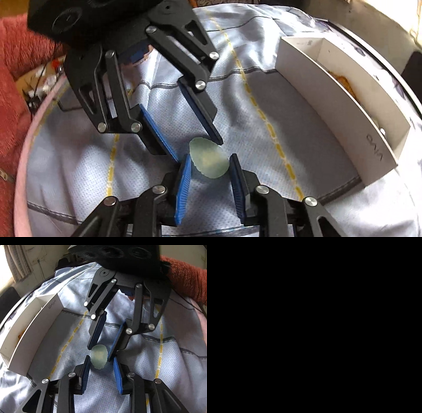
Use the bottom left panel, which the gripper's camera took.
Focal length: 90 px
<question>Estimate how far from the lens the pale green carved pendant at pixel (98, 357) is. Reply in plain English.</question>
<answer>The pale green carved pendant at pixel (98, 357) is at a depth of 4.8 in.</answer>
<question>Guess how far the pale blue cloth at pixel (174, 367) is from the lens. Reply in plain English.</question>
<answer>The pale blue cloth at pixel (174, 367) is at a depth of 3.3 in.</answer>
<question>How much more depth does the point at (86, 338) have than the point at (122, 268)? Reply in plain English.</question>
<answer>Compared with the point at (122, 268), the point at (86, 338) is farther from the lens by 2.1 in.</answer>
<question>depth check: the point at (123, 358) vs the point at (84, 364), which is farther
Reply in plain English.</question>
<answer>Given the point at (123, 358) and the point at (84, 364), the farther one from the lens is the point at (123, 358).</answer>
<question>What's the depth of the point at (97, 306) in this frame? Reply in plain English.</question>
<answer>The point at (97, 306) is at a depth of 5.1 in.</answer>
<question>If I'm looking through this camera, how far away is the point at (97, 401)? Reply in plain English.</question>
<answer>The range from the camera to the point at (97, 401) is 3.4 in.</answer>
